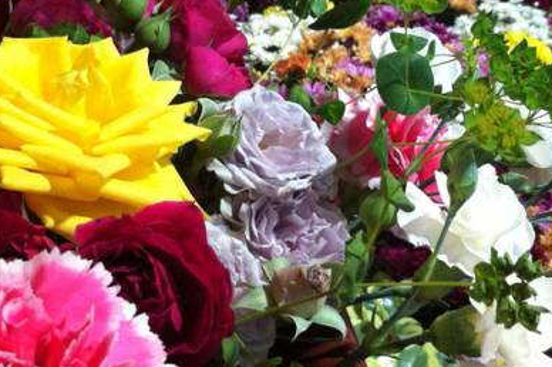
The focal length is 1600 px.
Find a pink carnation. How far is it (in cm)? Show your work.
Position in the image: (399, 142)
Edges: (335, 130), (441, 157)
Size in pixels = sqrt((441 - 335)^2 + (157 - 130)^2) = 109 px
Physical size ≈ 4.8 cm
Depth = focal length * physical size / size in pixels = 1600 * 4.8 / 109 = 70.5 cm
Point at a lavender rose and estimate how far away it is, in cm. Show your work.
Position in the image: (273, 147)
Edges: (242, 91), (299, 191)
Size in pixels = sqrt((299 - 242)^2 + (191 - 91)^2) = 115 px
Physical size ≈ 4.7 cm
Depth = focal length * physical size / size in pixels = 1600 * 4.7 / 115 = 65.4 cm
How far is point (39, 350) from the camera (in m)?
0.504
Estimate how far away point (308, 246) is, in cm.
65.2
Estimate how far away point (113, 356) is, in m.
0.505
